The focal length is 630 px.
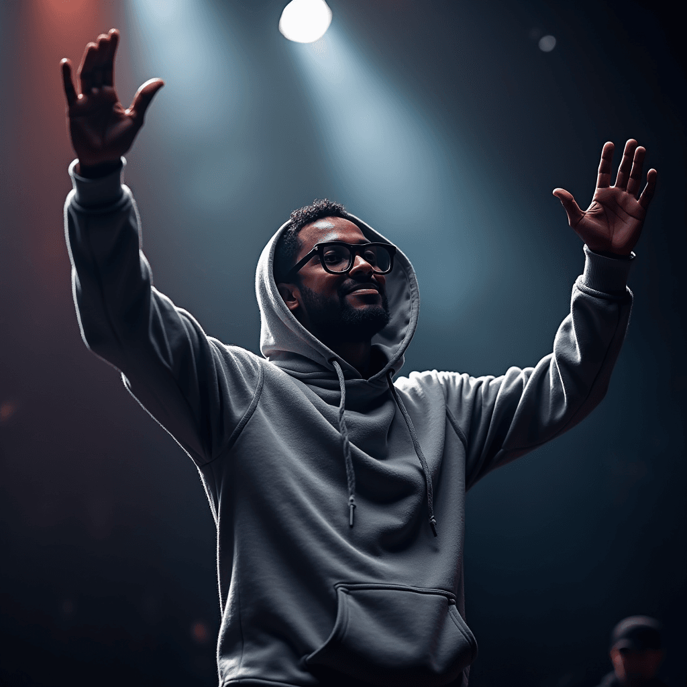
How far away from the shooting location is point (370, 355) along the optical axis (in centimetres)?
165

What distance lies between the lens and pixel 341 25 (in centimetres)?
324

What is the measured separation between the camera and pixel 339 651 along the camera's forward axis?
108 centimetres

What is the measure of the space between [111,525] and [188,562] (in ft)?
1.22

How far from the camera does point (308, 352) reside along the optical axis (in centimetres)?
150

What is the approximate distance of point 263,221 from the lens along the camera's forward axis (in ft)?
9.96

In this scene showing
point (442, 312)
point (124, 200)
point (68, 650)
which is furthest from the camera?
point (442, 312)

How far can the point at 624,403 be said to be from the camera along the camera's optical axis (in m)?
3.02

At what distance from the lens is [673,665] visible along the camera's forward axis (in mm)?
2740

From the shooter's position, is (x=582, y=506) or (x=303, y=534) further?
(x=582, y=506)

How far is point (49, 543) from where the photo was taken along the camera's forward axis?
2.66 metres

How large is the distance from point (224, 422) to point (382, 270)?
2.44ft

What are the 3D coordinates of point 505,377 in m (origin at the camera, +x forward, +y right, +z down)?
(1.62, 0.42, 0.09)

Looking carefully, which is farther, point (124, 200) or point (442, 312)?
point (442, 312)

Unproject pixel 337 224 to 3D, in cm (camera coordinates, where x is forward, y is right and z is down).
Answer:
(169, -2, -32)

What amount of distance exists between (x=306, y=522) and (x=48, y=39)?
107 inches

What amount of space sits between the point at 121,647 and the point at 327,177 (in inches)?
90.7

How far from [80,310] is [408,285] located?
37.0 inches

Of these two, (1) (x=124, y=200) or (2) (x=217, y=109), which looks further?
(2) (x=217, y=109)

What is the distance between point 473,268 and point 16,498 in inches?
91.1

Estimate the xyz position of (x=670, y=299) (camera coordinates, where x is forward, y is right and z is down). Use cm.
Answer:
(309, 160, -22)

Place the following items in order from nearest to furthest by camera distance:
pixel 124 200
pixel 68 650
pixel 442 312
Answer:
pixel 124 200 < pixel 68 650 < pixel 442 312

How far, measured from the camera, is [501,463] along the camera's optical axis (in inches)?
62.5
